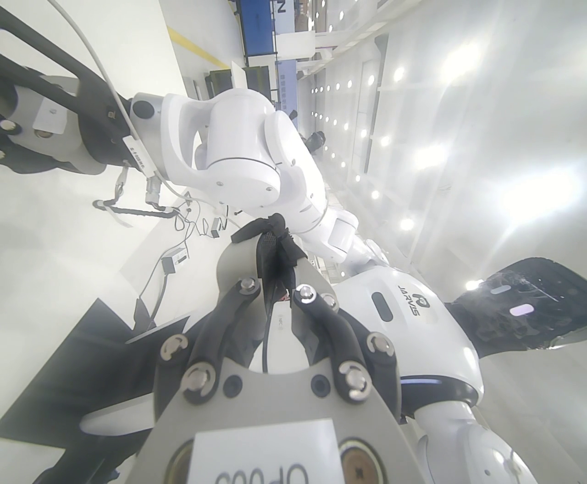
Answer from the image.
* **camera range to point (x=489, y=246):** 316.5 centimetres.
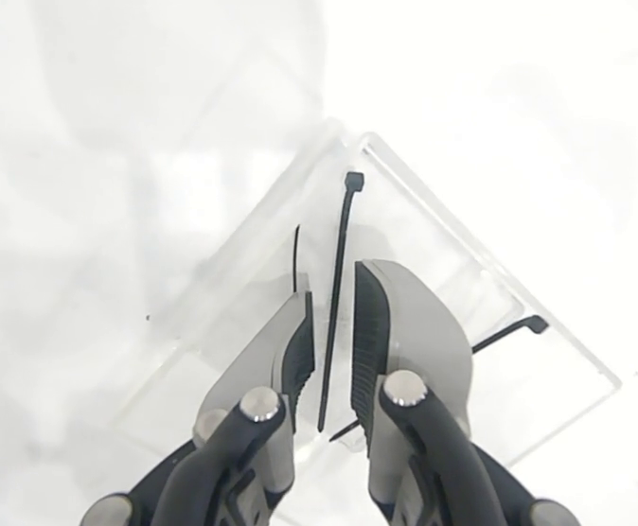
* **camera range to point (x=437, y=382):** 8.4 centimetres.
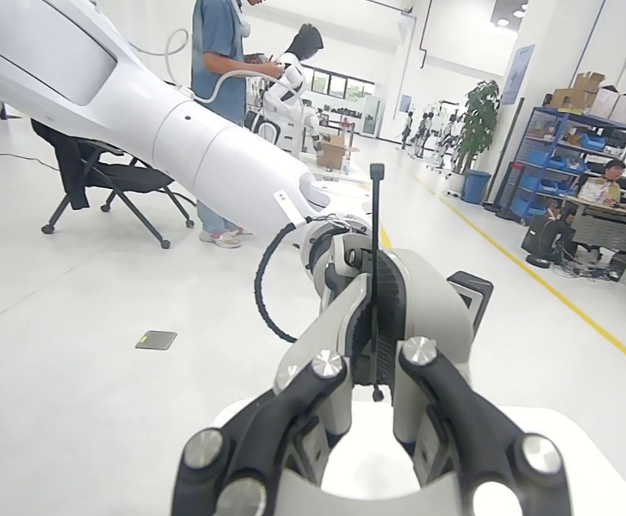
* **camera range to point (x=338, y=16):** 649.8 centimetres.
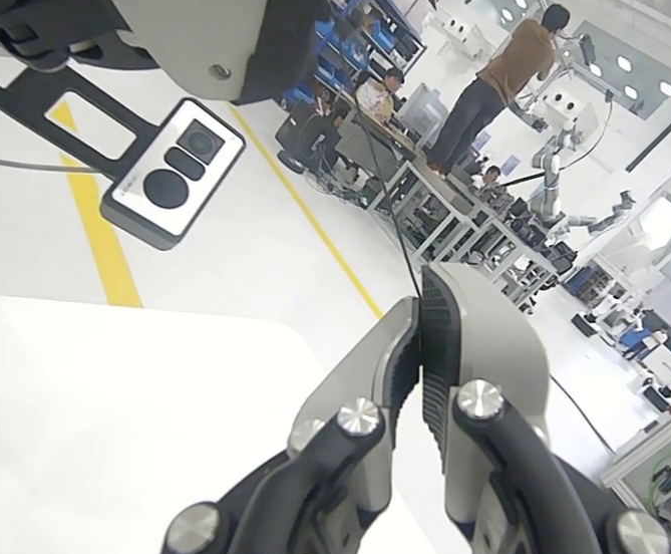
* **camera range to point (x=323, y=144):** 392.0 centimetres.
